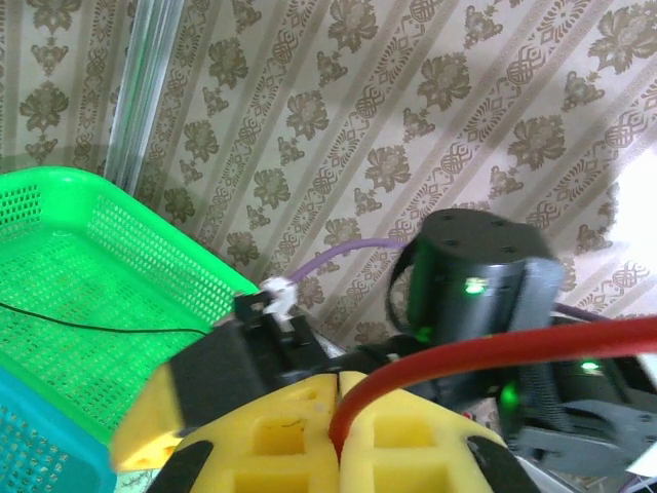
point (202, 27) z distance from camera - 22.6 in
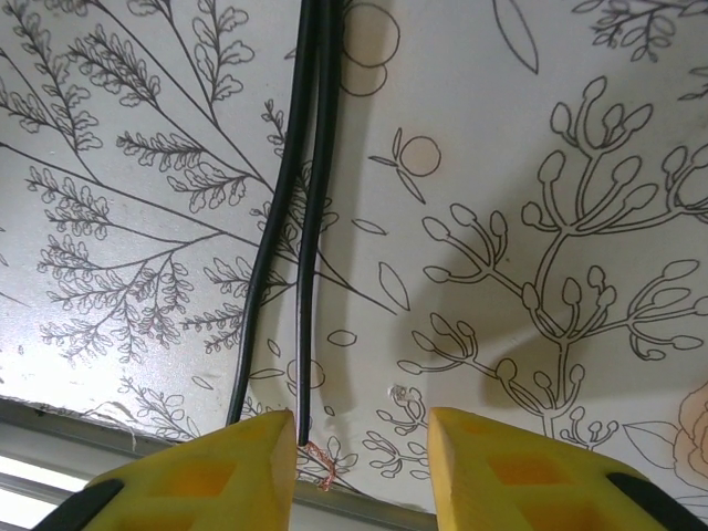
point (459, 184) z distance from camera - 2.9 in
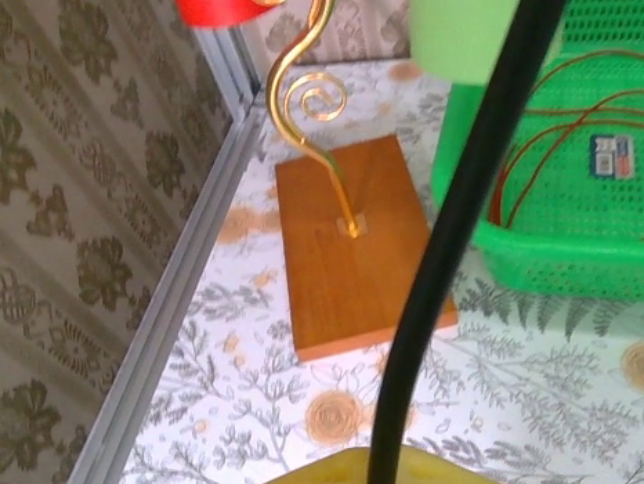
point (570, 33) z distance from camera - 21.4 in
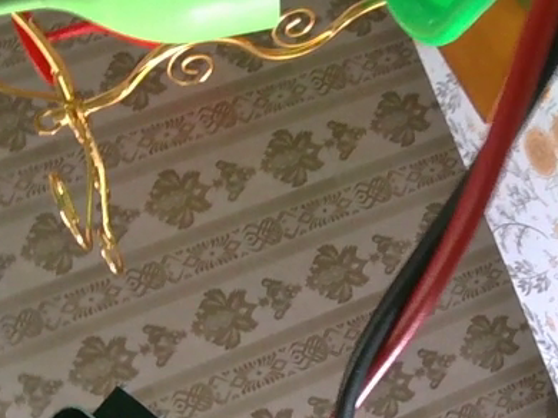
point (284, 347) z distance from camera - 24.3 in
